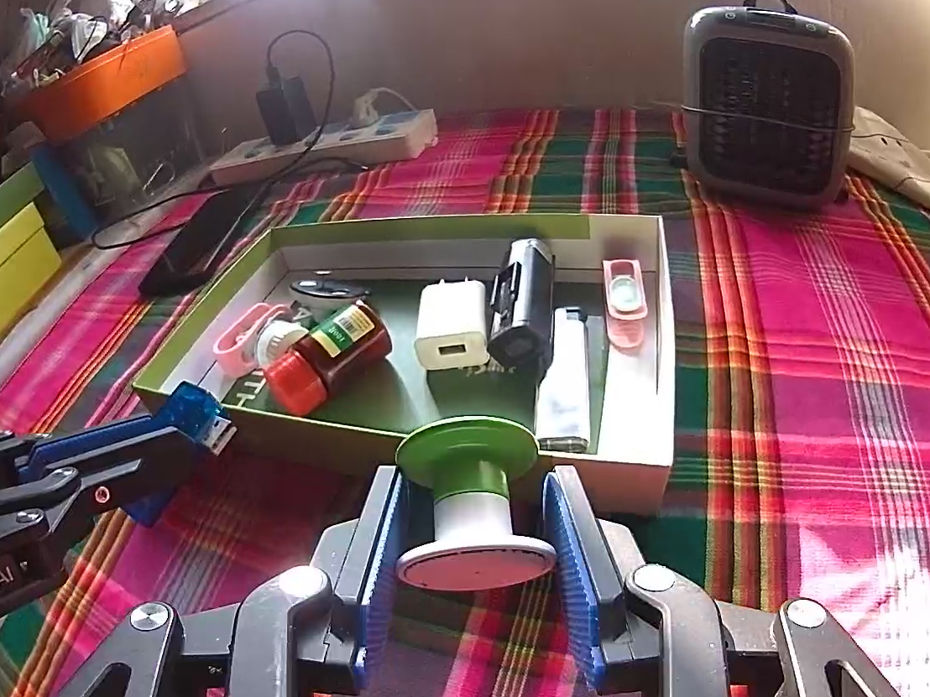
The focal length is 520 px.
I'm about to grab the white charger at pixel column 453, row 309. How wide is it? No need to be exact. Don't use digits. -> Thirty-two millimetres
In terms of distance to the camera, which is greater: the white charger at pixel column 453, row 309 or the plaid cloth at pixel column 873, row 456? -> The white charger
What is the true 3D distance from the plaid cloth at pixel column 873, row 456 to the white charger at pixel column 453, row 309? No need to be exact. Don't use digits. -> Two hundred one millimetres
